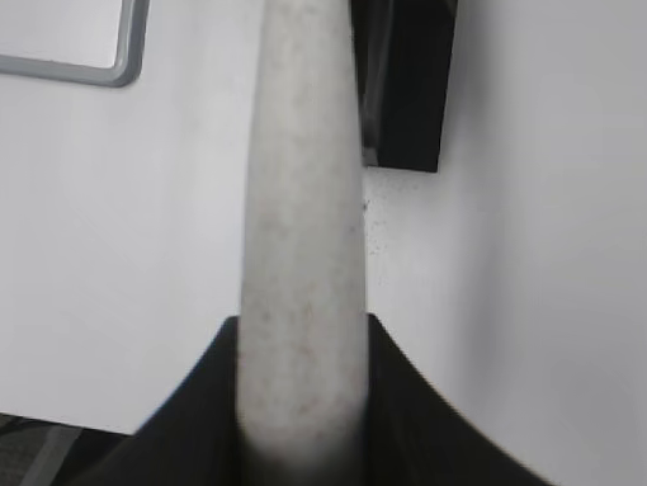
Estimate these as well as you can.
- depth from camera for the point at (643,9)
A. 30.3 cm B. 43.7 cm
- A.
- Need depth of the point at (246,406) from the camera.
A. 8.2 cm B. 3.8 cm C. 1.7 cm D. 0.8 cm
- A.
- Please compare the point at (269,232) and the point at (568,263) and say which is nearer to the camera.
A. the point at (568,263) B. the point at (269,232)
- B.
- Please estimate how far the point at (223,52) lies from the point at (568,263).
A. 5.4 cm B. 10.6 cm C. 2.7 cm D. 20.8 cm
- D.
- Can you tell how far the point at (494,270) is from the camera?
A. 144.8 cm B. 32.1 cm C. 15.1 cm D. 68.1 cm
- B.
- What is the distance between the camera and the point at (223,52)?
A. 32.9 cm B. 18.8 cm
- A.
